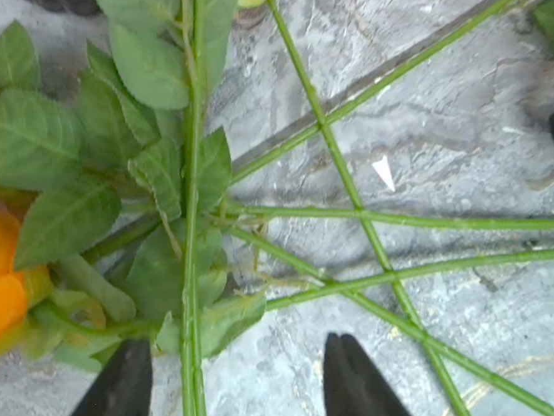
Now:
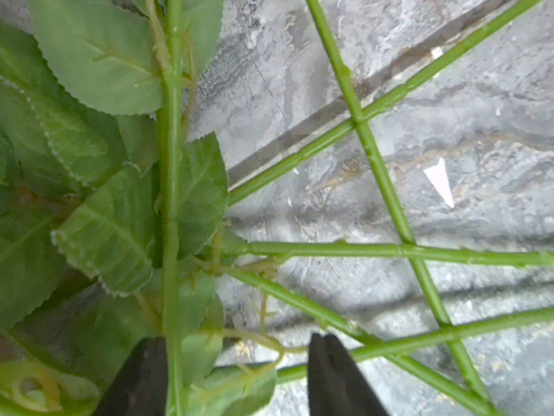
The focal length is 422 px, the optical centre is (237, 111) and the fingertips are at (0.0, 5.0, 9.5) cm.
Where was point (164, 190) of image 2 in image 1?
[189, 162]
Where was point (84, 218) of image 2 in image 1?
[147, 159]
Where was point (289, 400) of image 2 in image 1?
[277, 335]
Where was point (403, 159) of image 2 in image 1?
[357, 156]
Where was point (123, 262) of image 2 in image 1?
[166, 194]
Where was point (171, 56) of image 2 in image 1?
[196, 70]
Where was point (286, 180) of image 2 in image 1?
[272, 169]
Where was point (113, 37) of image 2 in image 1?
[157, 59]
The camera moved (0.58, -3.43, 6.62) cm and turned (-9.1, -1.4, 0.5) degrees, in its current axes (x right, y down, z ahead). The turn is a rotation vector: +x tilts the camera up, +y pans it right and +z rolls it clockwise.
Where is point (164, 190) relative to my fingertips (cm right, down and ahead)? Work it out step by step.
Match in image 1: (189, 162)
Lens distortion: small
Without the rotation = (189, 162) rotated by (9.1, 1.4, -0.5) degrees = (200, 95)
Parallax in y = 95 − 190 = -95 px
Pixels from centre = 95 − 111 = -16 px
Depth = (focal length × move down − pixels from centre × move ahead) ÷ parallax = (422 × (-3.43) − (-16) × 6.62) ÷ (-95) = (-1447.46 − (-105.92)) ÷ (-95) = -1341.54 ÷ (-95) = 14.1 cm
Right of the camera = (x − centre x) × depth ÷ focal length = (164 − 237) × 14.1 ÷ 422 = -2.4 cm
Down from the camera = (y − centre y) × depth ÷ focal length = (190 − 111) × 14.1 ÷ 422 = 2.6 cm
From the fingertips = (right, down, depth) − fingertips = (-2.4, 2.6, 14.1) − (0.0, 5.0, 9.5) = (-2.4, -2.4, 4.6) cm
Between the fingers? no
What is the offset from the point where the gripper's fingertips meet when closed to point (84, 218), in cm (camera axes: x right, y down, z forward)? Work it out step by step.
Match in image 1: (147, 159)
Lens distortion: small
Without the rotation = (147, 159) rotated by (9.1, 1.4, -0.5) degrees = (158, 92)
Parallax in y = 92 − 218 = -126 px
Pixels from centre = 92 − 111 = -19 px
Depth = (focal length × move down − pixels from centre × move ahead) ÷ parallax = (422 × (-3.43) − (-19) × 6.62) ÷ (-126) = (-1447.46 − (-125.78)) ÷ (-126) = -1321.68 ÷ (-126) = 10.5 cm
Right of the camera ≈ -3.8 cm
Down from the camera ≈ 2.5 cm
From the fingertips = (right, down, depth) − fingertips = (-3.8, 2.5, 10.5) − (0.0, 5.0, 9.5) = (-3.8, -2.5, 1.0) cm
Between the fingers? no
